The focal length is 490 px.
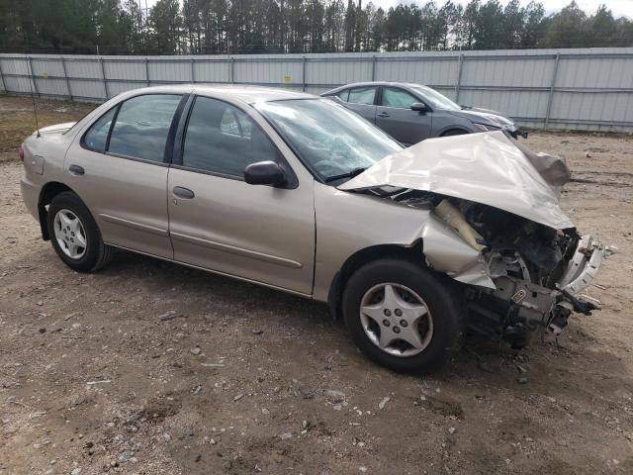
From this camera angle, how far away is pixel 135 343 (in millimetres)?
3314

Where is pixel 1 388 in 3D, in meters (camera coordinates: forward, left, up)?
(2.86, 1.86, -0.89)

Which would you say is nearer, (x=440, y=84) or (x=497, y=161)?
(x=497, y=161)

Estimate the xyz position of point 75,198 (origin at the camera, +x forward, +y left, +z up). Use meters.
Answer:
(4.18, 2.07, 0.34)

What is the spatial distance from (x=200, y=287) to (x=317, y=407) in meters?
1.84

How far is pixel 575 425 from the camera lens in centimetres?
258

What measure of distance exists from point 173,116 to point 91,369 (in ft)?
6.28

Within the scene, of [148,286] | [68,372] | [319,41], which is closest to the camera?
[68,372]

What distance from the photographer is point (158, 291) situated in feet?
13.4

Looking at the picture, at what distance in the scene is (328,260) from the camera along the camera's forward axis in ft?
9.96

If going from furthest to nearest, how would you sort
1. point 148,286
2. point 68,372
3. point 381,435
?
point 148,286, point 68,372, point 381,435

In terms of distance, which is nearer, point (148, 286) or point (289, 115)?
point (289, 115)

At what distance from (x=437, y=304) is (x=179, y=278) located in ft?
8.24

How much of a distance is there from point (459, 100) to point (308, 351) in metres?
17.0

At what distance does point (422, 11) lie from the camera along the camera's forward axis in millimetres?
50219

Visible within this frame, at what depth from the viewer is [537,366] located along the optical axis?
3.09 m

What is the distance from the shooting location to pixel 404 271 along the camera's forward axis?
108 inches

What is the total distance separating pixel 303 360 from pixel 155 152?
1.95 m

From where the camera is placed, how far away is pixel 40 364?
10.2 feet

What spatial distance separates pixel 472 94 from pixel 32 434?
1826 cm

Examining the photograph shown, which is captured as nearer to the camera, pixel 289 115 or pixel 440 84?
pixel 289 115

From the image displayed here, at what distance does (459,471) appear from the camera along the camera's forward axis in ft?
7.43

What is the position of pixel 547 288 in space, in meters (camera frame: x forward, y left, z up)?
(2.74, -1.30, -0.29)
